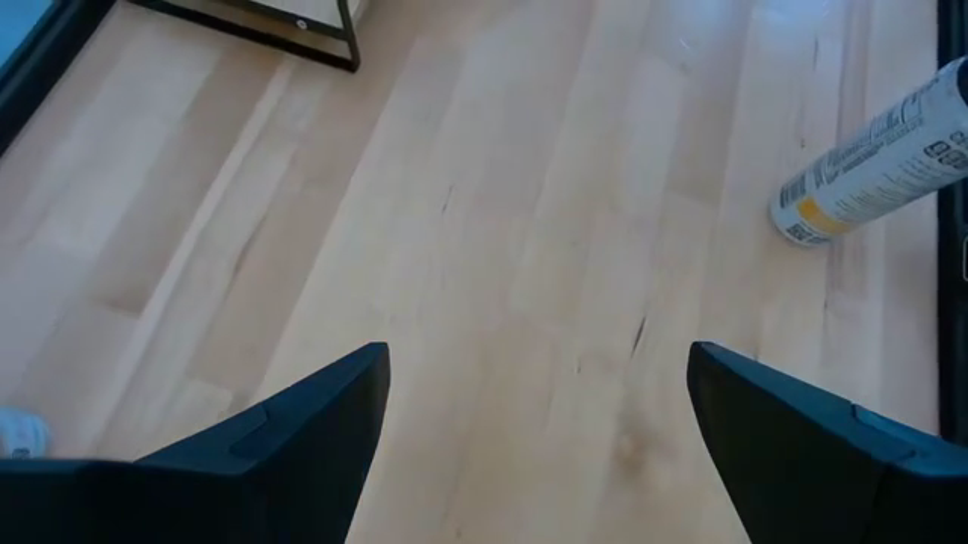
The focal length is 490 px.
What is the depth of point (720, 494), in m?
0.326
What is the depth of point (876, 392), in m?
0.358
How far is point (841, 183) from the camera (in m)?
0.321
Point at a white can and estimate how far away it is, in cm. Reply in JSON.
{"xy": [902, 159], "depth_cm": 28.0}
